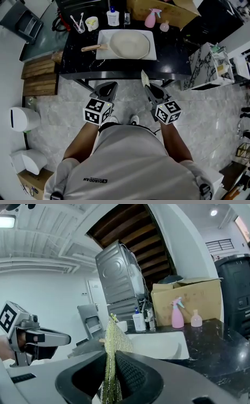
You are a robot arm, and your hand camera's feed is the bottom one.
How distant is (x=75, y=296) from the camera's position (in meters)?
2.17

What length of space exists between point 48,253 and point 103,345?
254.5 centimetres

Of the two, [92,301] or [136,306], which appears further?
[92,301]

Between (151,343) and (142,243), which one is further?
(142,243)

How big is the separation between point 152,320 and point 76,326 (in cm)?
209.9

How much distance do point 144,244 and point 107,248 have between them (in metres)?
1.07

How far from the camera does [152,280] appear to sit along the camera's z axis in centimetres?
266.8

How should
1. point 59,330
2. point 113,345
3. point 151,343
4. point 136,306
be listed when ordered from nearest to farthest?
point 113,345
point 151,343
point 136,306
point 59,330

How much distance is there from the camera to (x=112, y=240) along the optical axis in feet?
5.20

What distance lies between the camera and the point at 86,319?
2089 mm

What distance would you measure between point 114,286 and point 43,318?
177.6 cm

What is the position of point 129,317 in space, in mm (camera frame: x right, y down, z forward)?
(59, 175, 1076)

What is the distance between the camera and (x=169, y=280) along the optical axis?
1.33m

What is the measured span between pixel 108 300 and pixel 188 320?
1002 mm

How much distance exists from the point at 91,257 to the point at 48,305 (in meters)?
1.70

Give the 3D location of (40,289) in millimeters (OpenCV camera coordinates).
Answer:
(-2000, -389, 1340)

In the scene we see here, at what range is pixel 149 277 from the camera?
266.7 centimetres

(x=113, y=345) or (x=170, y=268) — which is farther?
(x=170, y=268)

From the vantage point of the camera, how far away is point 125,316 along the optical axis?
1102 millimetres

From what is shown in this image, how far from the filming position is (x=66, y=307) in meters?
1.84

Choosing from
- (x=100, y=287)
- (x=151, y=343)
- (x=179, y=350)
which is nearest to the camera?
(x=179, y=350)

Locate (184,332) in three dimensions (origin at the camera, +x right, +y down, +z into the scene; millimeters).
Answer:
(382, 172, 452)

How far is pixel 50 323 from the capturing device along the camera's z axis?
1409 millimetres
